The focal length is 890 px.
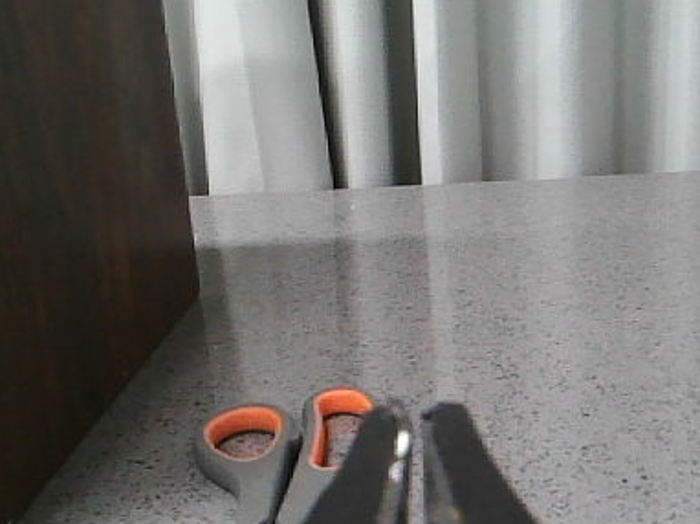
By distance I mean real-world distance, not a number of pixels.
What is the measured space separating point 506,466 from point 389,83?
1.549 ft

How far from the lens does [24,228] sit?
0.336 metres

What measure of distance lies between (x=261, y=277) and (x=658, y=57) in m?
0.383

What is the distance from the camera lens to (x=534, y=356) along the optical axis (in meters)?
0.428

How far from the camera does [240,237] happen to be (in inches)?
25.86

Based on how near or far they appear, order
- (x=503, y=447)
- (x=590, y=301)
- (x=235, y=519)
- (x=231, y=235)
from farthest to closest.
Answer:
1. (x=231, y=235)
2. (x=590, y=301)
3. (x=503, y=447)
4. (x=235, y=519)

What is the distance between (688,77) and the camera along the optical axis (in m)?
0.709

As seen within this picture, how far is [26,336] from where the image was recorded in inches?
13.27

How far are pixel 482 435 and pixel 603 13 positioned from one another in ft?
1.531

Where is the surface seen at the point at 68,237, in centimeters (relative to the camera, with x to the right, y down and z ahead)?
(-11.2, -1.0, 37.1)

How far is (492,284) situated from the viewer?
0.527 m

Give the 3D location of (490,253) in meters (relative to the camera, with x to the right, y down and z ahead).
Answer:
(0.092, -0.005, 0.583)

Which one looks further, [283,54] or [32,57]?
[283,54]

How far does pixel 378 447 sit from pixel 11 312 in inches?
10.17

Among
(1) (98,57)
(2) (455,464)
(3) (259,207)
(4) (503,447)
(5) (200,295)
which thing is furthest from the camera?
(3) (259,207)

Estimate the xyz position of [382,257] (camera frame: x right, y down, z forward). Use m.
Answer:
(0.021, -0.003, 0.593)

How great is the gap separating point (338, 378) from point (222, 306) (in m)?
0.126

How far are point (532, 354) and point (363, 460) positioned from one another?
346 mm

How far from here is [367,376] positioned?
423 millimetres

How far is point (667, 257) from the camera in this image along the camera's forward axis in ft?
1.790

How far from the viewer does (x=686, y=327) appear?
444mm

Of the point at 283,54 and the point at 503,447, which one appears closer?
the point at 503,447
